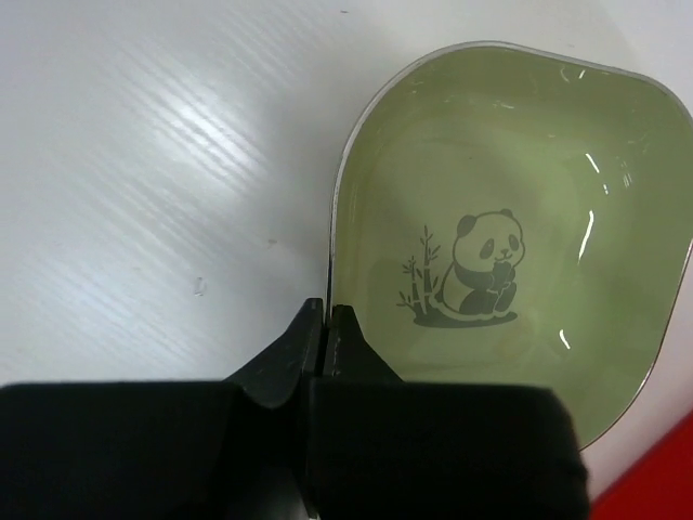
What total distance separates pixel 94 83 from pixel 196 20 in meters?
0.04

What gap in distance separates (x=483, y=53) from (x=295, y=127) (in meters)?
0.07

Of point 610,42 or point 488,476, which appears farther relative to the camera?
point 610,42

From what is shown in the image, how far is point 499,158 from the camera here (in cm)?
16.5

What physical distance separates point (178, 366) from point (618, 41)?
0.709 ft

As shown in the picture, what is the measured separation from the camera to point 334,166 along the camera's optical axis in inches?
6.32

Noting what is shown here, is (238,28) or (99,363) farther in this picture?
(99,363)

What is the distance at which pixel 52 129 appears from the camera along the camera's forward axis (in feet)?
0.47

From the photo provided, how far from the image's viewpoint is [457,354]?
180 millimetres

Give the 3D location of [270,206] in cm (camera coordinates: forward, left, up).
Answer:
(16.1, 2.9, 2.2)

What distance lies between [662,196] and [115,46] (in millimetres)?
207

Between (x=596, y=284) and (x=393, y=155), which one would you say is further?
(x=596, y=284)

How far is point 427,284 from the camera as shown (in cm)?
17.2

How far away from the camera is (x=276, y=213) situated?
0.533 feet

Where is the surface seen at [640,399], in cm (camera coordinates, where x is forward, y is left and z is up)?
(20.8, -14.5, -6.7)

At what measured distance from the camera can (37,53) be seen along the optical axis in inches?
5.45

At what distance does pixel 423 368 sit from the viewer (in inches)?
7.06

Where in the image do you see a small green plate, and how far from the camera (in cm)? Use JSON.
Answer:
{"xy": [508, 248], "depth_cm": 17.4}
